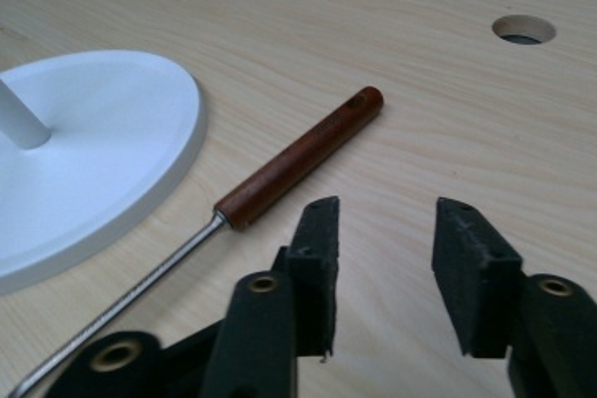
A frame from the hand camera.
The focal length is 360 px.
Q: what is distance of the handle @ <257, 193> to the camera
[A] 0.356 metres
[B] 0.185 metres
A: [B] 0.185 metres
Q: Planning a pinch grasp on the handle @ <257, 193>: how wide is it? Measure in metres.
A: 0.016 metres
